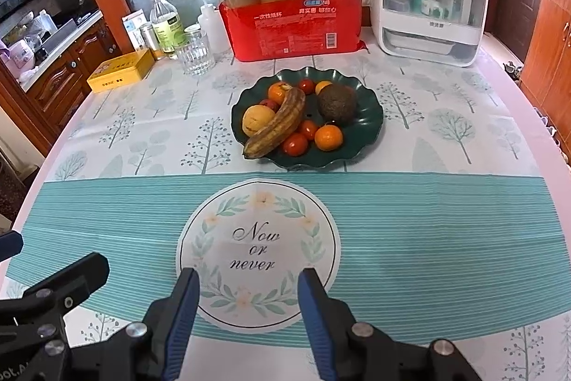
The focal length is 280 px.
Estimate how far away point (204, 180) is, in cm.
41.7
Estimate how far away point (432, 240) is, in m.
0.292
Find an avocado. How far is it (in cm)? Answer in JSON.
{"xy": [336, 103], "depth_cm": 37.3}
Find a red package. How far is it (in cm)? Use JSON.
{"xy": [284, 30], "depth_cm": 50.0}
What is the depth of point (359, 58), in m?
0.521
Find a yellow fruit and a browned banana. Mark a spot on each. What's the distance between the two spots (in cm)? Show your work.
Yellow fruit: pixel (255, 120), depth ≈ 39.2 cm
Browned banana: pixel (277, 123), depth ≈ 36.7 cm
Offset across the image ≈ 3.1 cm
Depth offset = 39.2 − 36.7 = 2.5 cm
Distance = √(offset across the image² + depth offset²) = √(3.1² + 2.5²) = 4.0 cm
